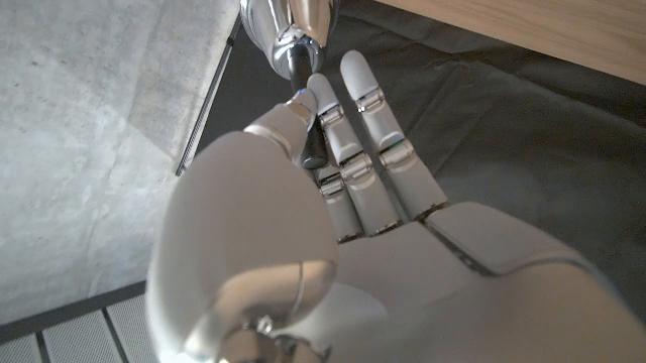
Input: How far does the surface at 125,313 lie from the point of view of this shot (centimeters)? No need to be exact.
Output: approx. 109 centimeters
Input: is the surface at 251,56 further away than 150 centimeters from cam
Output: no
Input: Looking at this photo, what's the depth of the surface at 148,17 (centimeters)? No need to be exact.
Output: approx. 72 centimeters
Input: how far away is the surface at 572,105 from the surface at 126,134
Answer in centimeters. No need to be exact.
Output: approx. 126 centimeters
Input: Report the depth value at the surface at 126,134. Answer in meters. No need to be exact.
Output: approx. 0.84 meters
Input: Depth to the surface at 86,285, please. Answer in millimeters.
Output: approx. 1011 millimeters
